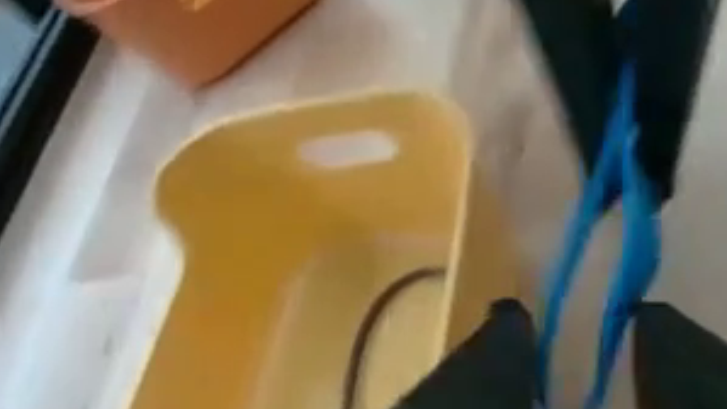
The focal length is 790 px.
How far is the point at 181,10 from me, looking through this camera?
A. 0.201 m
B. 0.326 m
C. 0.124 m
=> B
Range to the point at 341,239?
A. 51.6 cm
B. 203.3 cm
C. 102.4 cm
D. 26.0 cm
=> D
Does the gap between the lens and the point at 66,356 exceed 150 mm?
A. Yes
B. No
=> A
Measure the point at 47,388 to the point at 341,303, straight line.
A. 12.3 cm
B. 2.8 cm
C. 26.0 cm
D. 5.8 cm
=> A
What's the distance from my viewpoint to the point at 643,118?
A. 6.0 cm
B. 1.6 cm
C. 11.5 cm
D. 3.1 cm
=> C
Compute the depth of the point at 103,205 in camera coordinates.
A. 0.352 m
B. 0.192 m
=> A
